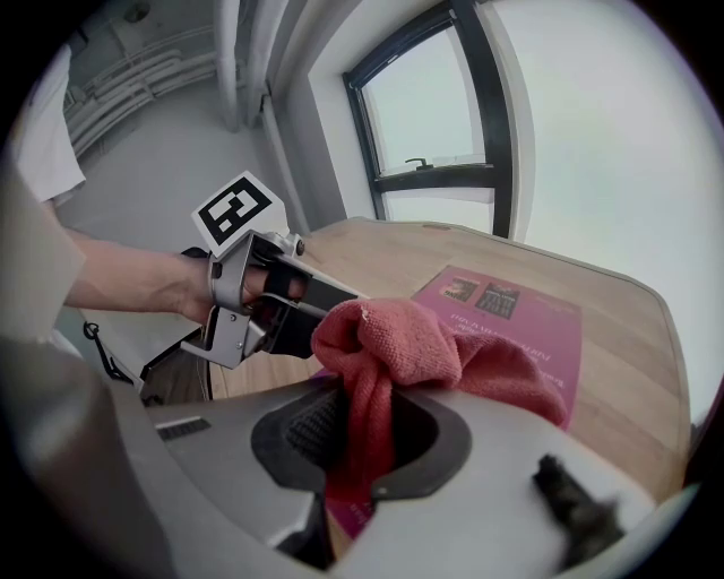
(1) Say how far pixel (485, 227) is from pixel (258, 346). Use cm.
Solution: Estimated: 100.0 cm.
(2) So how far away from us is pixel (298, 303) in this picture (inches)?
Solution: About 4.9 in from the camera.
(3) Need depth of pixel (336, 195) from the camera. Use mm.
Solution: About 1159 mm from the camera.
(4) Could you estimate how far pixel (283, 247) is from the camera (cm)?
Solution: Pixel (283, 247) sits about 12.5 cm away.
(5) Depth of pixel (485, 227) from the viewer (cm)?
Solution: Around 73.6 cm.
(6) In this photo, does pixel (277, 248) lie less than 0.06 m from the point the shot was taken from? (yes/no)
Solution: no
